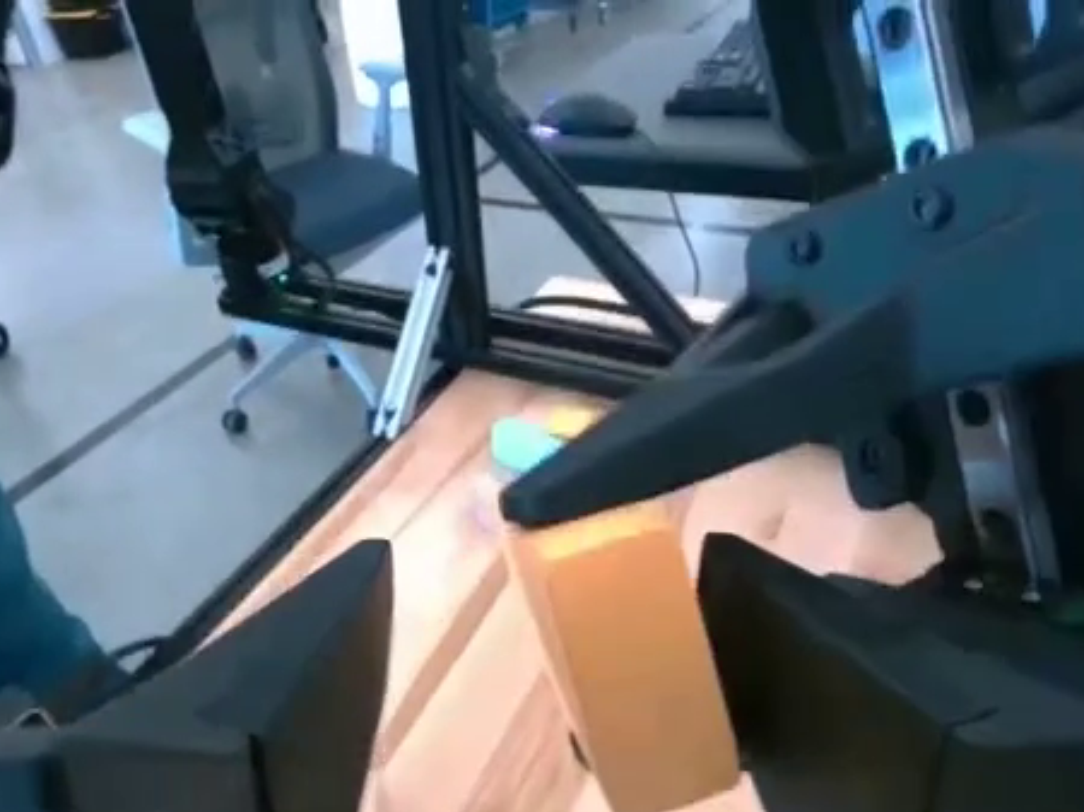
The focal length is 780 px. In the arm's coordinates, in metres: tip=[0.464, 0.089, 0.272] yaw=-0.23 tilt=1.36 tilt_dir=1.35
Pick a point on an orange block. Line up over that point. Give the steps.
Orange block: at (598, 567)
Spot straight below the gripper: (546, 572)
Error right in the picture ≈ 0.004 m
Error up in the picture ≈ -0.018 m
Picture right, in the arm's axes = (cos(yaw), sin(yaw)) = (cos(-0.23), sin(-0.23)) = (0.974, -0.228)
Picture up, in the arm's axes = (-sin(yaw), cos(yaw)) = (0.228, 0.974)
Move = error right × picture right + error up × picture up = 0.004 × (0.974, -0.228) + (-0.018) × (0.228, 0.974) = (0.000, -0.018) m
Target = tip + move = (0.464, 0.089) + (0.000, -0.018) = (0.464, 0.071) m
Length of the move = √(0.000² + (-0.018)²) = 0.018 m
Lined up before the move (within 0.02 m)? 0.018 < 0.02, so yes
